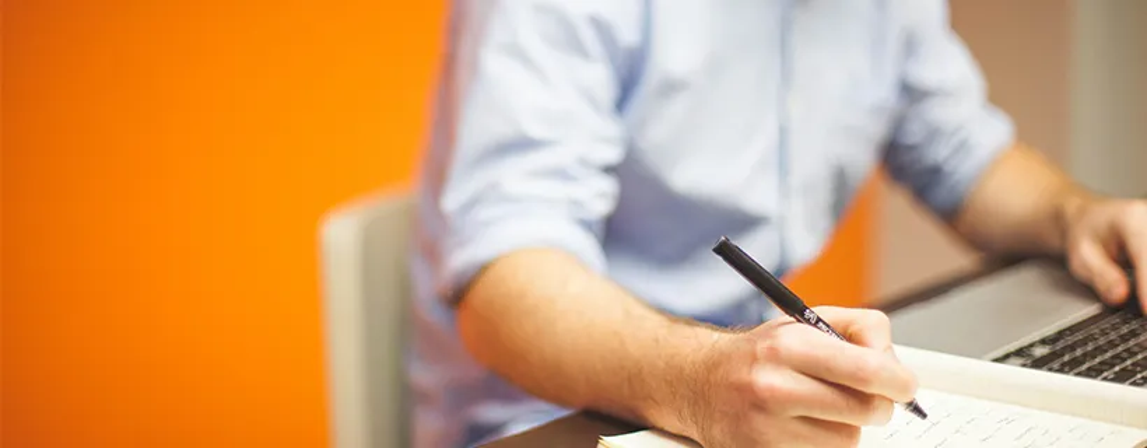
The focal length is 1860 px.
How much is the width of the black pen near (784, 298)?
Answer: 1.0 cm.
Depth reading at the black pen near (784, 298)?
Answer: 89.0 cm.
Sanity check: how long is the black pen near (784, 298) really?
Answer: 13.0 cm.
